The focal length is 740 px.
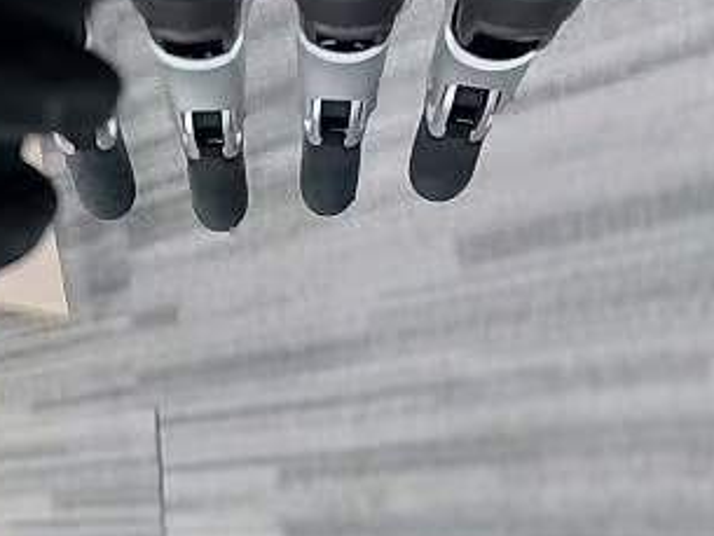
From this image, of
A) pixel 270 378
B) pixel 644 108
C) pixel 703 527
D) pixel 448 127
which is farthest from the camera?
pixel 270 378

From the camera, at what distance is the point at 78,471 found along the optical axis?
31.51 inches

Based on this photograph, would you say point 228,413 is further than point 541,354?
Yes

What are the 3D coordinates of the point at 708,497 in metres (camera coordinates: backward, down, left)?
(-0.586, 0.169, -0.249)

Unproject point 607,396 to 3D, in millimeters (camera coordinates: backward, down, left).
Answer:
(-619, 102, -189)

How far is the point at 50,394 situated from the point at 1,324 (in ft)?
0.427

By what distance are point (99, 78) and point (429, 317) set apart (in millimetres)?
626

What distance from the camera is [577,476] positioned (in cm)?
61.7

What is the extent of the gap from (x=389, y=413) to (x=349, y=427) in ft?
0.132

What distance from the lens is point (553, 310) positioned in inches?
25.33

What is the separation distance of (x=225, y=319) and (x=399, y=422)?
209 mm

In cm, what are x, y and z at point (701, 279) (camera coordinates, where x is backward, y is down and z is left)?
(-61.1, 1.3, -24.3)

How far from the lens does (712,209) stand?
2.023 ft

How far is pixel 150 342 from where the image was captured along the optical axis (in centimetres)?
78.9

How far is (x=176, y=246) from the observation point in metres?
0.794

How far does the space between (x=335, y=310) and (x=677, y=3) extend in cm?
34.4

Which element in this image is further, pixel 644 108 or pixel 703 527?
pixel 644 108

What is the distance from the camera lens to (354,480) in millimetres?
679

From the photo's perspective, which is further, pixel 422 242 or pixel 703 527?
pixel 422 242

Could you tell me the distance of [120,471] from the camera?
778mm

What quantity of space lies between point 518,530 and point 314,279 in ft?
0.935

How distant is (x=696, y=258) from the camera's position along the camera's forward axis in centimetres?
61.5

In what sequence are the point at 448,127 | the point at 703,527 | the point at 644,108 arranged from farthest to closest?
the point at 644,108 → the point at 703,527 → the point at 448,127
